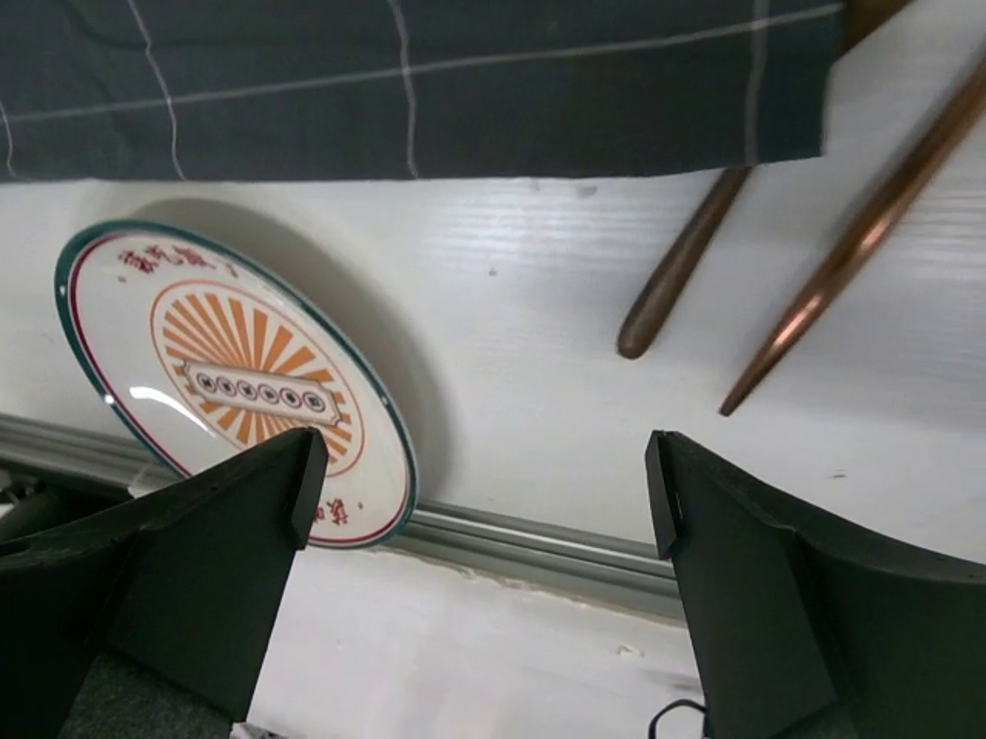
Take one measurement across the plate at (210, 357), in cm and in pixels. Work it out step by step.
Physical size ≈ 19.3 cm
Opposite edges: (61, 252), (411, 510)
Apparent size = √((411 − 61)² + (510 − 252)²) = 435 px
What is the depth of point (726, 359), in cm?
19.8
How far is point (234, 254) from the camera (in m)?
0.227
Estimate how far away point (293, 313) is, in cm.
25.8
